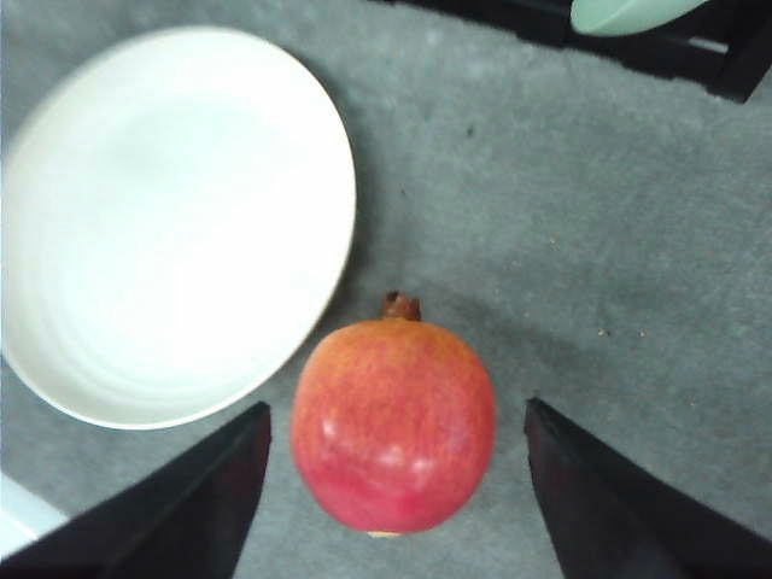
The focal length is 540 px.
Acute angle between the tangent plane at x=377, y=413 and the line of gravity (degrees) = 78
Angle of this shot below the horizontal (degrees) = 72
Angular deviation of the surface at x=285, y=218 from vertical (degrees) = 83
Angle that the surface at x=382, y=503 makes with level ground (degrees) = 37
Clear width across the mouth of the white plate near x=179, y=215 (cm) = 19.1
